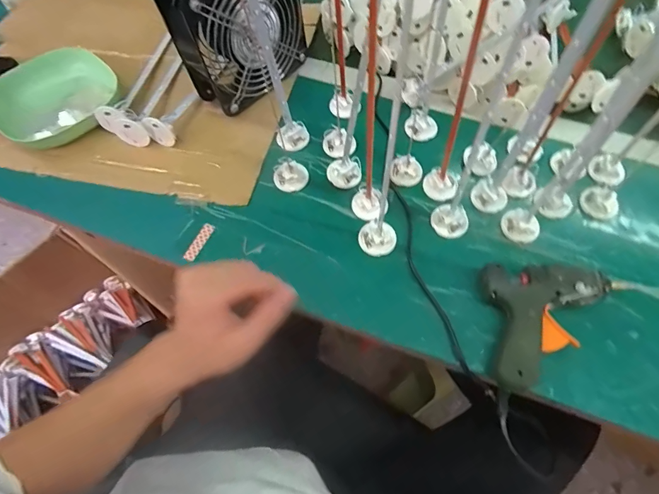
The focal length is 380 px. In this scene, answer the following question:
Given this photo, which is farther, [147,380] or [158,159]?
[158,159]

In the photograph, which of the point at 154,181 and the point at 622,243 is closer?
the point at 622,243

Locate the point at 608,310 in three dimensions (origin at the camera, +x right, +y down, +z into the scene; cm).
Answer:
(26.7, 6.1, 34.4)

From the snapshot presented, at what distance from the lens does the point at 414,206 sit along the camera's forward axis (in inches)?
16.38

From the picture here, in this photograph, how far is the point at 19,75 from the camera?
0.525m

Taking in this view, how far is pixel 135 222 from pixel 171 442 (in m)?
0.339

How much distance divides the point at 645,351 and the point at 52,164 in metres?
0.673

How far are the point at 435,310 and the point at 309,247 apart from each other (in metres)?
0.144

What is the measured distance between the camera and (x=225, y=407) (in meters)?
0.601

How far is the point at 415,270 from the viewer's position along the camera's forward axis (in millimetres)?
379

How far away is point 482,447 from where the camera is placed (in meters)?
0.507

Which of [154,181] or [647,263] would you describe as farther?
[154,181]

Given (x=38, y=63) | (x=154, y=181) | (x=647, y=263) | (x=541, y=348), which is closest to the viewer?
(x=541, y=348)

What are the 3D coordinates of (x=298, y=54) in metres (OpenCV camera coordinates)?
(-0.040, -0.258, 0.513)

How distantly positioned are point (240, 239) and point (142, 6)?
469mm

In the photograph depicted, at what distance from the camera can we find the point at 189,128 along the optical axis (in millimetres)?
496

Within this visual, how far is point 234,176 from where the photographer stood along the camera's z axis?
0.451 meters

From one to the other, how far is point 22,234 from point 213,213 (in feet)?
4.251

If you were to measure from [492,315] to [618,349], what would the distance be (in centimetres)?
11.4

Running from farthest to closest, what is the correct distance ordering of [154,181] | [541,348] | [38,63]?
[38,63]
[154,181]
[541,348]

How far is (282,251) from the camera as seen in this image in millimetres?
405

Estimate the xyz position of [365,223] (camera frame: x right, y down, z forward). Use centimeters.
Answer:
(4.0, -2.6, 41.0)

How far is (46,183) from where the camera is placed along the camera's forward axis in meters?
0.469
